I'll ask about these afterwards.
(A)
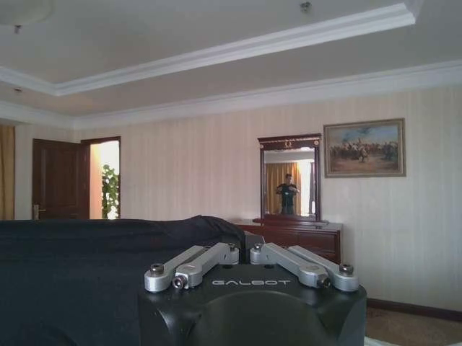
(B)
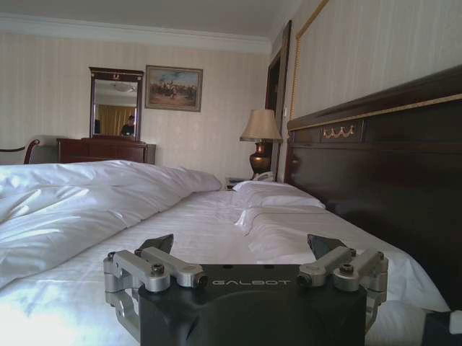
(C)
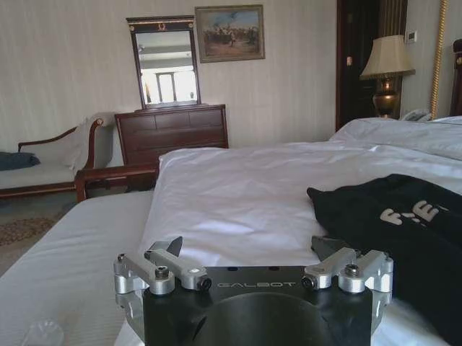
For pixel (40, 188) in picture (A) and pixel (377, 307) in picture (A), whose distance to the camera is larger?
Pixel (40, 188) in picture (A)

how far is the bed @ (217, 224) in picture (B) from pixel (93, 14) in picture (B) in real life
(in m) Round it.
3.7 meters

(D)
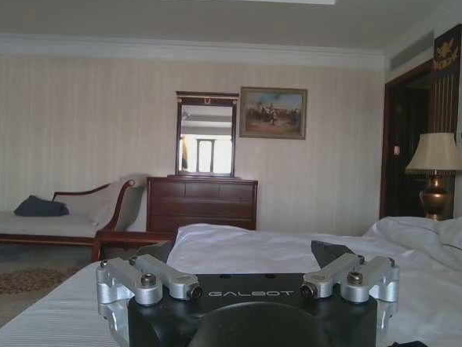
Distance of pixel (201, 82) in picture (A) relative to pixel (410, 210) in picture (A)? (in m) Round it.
2.6 meters

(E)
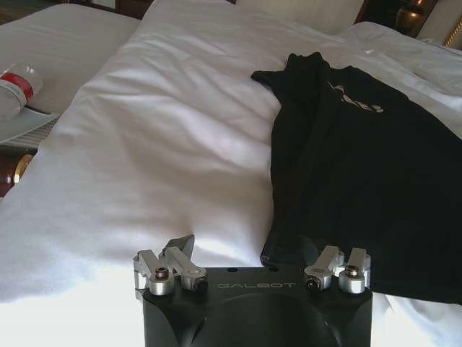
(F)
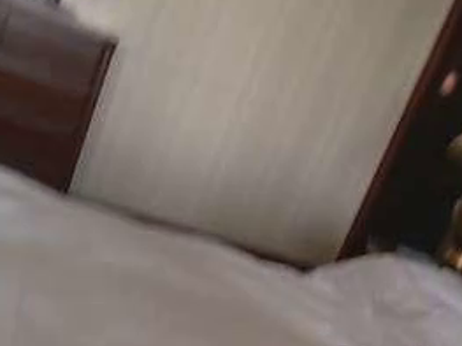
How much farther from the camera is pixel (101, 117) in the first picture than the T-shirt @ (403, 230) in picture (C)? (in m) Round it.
4.2 meters

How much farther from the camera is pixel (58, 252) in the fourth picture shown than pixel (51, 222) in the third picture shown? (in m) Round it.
0.8 meters

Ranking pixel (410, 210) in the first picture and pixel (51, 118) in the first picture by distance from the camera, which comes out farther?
Pixel (51, 118) in the first picture

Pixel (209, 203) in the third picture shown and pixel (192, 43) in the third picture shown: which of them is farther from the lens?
Pixel (192, 43) in the third picture shown

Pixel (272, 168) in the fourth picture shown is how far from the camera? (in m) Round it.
3.8 meters

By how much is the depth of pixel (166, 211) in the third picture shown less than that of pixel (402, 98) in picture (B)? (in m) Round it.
0.2 meters

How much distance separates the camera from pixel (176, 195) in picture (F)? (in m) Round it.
3.6 meters

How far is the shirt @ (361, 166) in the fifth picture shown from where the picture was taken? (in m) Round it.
0.4 meters

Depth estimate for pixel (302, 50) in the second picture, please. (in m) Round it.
2.4 meters

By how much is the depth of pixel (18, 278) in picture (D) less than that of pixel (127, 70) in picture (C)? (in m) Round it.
0.8 meters

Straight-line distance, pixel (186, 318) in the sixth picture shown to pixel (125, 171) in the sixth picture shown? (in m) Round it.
2.5 meters

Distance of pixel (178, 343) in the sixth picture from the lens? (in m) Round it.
1.0 meters

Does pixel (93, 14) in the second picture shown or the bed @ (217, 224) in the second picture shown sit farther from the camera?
Pixel (93, 14) in the second picture shown

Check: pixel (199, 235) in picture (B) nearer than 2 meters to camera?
Yes

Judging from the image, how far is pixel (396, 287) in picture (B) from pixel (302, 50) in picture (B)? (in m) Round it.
2.2 meters

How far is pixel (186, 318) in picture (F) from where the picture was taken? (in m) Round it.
1.1 meters

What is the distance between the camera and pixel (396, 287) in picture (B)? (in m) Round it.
0.7 meters

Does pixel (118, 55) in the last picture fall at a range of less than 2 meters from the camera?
No

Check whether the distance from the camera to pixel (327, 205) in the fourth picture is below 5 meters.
Yes

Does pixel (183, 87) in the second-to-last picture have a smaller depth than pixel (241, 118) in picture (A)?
Yes

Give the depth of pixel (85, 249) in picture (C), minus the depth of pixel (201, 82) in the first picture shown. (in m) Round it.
-2.3 meters

